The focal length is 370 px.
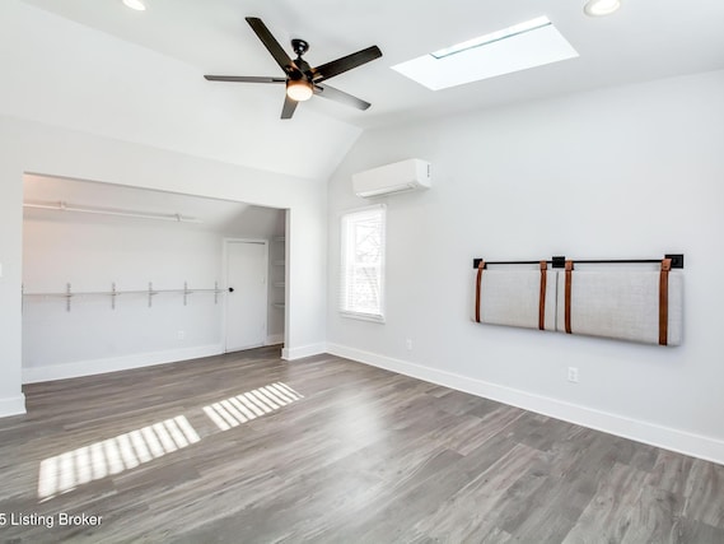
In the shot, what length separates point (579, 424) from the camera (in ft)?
10.4

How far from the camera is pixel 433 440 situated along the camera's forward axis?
2886 mm

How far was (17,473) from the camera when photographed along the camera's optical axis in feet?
7.80

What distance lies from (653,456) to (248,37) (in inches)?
168

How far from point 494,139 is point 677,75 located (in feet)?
4.72

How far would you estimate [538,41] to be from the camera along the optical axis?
288cm

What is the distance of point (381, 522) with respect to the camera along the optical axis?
1959 millimetres

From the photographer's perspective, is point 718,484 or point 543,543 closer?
point 543,543

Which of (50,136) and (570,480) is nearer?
(570,480)

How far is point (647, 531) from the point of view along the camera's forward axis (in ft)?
6.28

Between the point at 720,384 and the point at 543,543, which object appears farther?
the point at 720,384

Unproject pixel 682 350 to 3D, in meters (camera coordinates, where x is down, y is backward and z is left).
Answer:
(0.59, -2.76, -2.39)

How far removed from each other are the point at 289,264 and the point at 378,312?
56.6 inches

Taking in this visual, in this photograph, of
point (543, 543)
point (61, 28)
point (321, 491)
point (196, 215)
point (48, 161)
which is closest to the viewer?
point (543, 543)

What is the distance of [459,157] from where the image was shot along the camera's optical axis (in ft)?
13.2

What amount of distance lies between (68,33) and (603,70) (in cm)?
408

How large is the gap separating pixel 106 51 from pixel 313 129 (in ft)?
7.04

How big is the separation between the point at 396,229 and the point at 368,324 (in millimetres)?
1335

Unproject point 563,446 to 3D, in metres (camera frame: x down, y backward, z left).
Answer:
(1.32, -2.81, -1.52)

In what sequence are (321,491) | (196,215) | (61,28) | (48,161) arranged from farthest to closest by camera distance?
(196,215), (48,161), (61,28), (321,491)

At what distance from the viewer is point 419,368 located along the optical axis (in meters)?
4.43

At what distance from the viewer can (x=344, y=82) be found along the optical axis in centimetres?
338

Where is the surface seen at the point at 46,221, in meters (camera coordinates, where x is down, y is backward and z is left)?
(-0.58, -4.27, 3.56)
